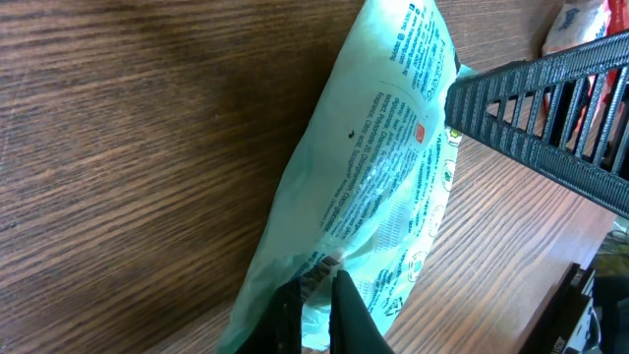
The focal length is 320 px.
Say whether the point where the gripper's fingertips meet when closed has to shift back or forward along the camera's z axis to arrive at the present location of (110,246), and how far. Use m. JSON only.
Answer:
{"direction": "back", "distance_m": 0.018}

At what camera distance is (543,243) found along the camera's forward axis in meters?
0.294

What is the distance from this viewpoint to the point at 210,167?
3.50 inches

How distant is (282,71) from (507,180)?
190 millimetres

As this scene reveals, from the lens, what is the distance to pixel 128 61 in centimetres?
7.3

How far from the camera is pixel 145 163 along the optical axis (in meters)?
0.079

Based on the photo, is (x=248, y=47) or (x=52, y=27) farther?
(x=248, y=47)

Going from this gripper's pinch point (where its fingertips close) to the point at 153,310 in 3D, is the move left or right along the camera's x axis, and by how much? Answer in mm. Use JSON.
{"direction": "left", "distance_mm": 43}

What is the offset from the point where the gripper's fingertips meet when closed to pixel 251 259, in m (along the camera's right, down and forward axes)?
(-0.020, -0.008, 0.007)

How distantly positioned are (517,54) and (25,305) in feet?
0.814

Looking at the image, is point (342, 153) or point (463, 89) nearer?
point (342, 153)

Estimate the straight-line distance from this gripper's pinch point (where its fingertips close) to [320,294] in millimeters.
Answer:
7

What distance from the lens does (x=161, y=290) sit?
8.6 cm

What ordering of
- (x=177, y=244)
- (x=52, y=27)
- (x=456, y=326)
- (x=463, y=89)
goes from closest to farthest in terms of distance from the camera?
(x=52, y=27)
(x=177, y=244)
(x=463, y=89)
(x=456, y=326)

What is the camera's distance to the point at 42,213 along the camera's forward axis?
0.068 metres

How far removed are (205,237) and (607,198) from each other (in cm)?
12.3

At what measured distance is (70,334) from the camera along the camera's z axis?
7.5 centimetres

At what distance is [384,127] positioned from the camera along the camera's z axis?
8.7 centimetres

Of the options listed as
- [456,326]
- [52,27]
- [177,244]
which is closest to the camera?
[52,27]

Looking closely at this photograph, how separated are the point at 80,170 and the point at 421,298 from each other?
6.44 inches

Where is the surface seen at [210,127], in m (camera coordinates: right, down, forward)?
(-0.029, -0.014, 0.087)

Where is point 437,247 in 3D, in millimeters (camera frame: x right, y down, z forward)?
(67, 38, 173)

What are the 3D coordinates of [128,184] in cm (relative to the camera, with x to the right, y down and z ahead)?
(-4.6, 0.2, 7.7)

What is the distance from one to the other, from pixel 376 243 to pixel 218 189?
1.95 inches

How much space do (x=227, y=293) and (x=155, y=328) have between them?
21mm

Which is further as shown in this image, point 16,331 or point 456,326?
point 456,326

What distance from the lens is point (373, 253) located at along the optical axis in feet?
0.321
